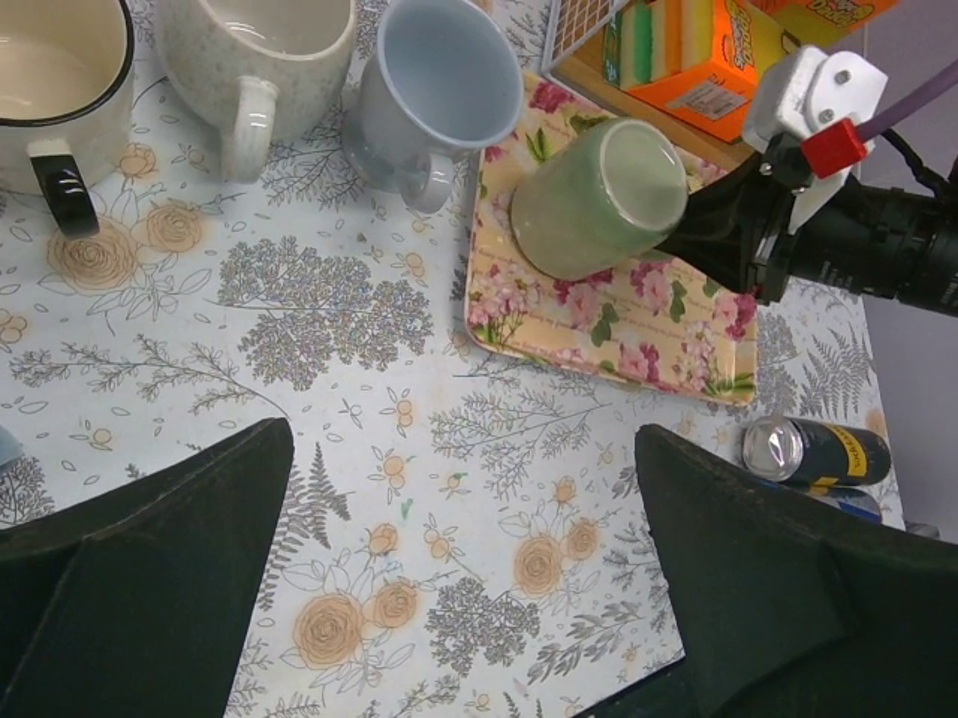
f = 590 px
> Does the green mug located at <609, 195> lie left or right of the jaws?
Confirmed: right.
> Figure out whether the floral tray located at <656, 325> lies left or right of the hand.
Easy: right.
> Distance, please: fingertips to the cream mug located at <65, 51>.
roughly 29.6 centimetres
